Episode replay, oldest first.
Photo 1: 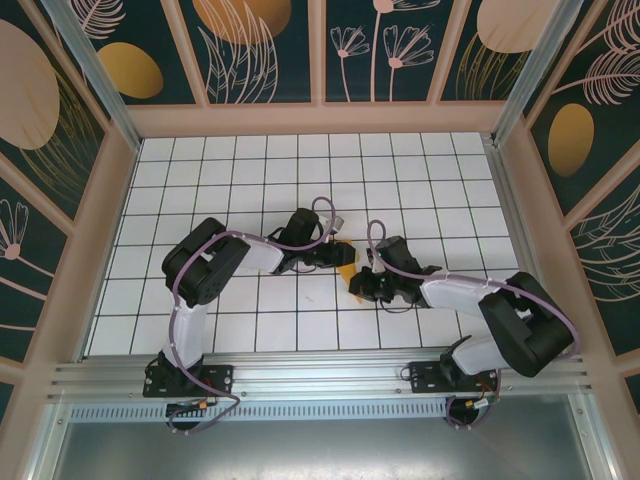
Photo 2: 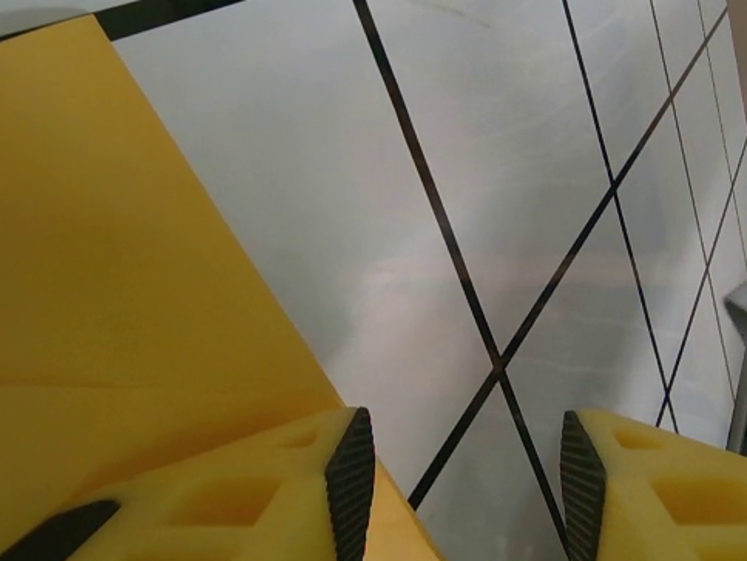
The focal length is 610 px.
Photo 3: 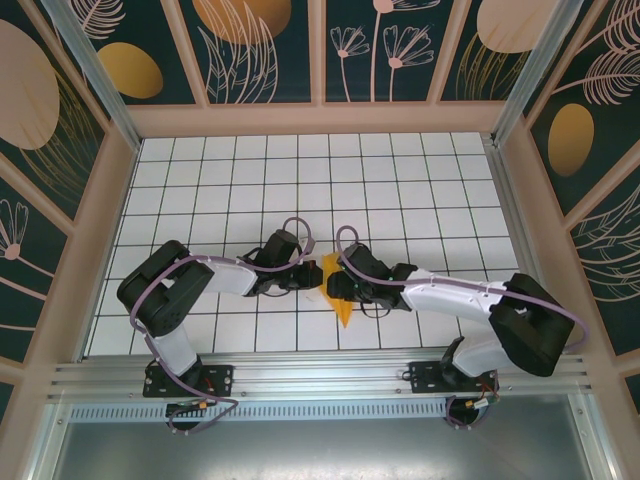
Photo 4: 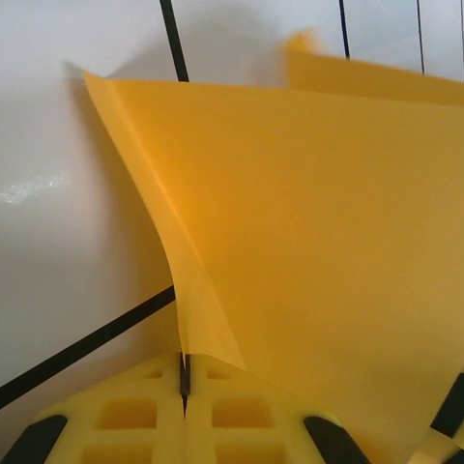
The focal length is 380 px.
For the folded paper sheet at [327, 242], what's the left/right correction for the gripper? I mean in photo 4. Right by 3.4 cm.
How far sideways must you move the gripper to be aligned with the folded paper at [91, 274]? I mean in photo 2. Left by 4.7 cm.
